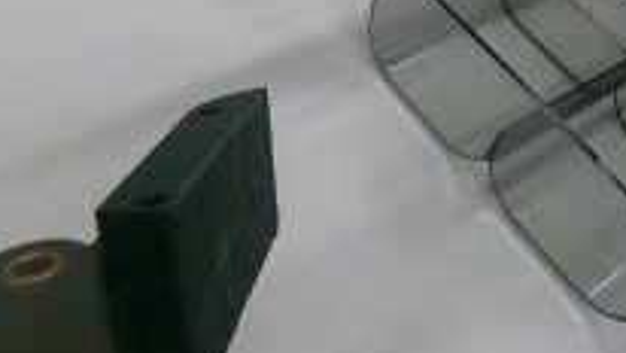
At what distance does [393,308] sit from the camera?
0.173 meters

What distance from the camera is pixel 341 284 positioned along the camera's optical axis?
17.6cm

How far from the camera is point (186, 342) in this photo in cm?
8.2

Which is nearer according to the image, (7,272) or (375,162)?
(7,272)

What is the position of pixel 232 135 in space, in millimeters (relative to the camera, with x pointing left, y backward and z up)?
(11, -95, 6)

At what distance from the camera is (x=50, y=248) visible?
0.270ft

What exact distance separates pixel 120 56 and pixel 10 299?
0.486ft

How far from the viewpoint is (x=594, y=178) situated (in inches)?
5.95

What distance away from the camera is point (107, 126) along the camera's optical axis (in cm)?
19.6

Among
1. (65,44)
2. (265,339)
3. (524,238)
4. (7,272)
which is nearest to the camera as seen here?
(7,272)

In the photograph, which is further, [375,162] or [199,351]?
[375,162]

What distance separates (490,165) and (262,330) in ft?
0.252

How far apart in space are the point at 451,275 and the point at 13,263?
0.123 m

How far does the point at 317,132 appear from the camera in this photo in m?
0.202

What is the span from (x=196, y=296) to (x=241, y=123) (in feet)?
0.091

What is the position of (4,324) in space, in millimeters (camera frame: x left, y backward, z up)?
(29, -70, -14)

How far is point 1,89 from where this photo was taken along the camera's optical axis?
0.656ft

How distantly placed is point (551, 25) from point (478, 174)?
7.8 centimetres

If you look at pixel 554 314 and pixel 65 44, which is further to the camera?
pixel 65 44

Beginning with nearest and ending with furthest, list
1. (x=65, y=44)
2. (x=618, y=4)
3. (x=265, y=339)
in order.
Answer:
(x=265, y=339) < (x=65, y=44) < (x=618, y=4)

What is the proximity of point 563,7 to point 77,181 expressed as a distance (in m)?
0.170

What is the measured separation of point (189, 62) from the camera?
21.2cm

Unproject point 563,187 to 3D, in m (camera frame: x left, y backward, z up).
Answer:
(-0.065, -0.164, -0.003)
